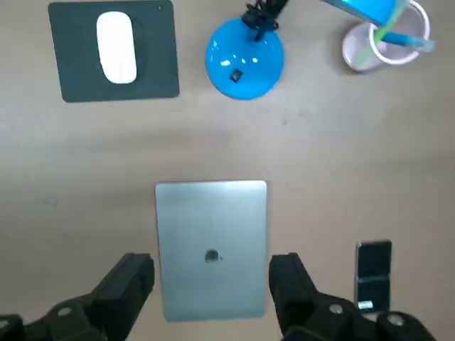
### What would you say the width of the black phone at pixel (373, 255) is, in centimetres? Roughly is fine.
approx. 8 cm

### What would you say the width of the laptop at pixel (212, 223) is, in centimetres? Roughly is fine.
approx. 21 cm

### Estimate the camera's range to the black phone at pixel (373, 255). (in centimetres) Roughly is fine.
approx. 58 cm

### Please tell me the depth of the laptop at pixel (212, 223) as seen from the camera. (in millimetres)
approx. 541 mm

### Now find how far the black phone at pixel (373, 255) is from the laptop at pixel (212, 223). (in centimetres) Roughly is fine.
approx. 35 cm

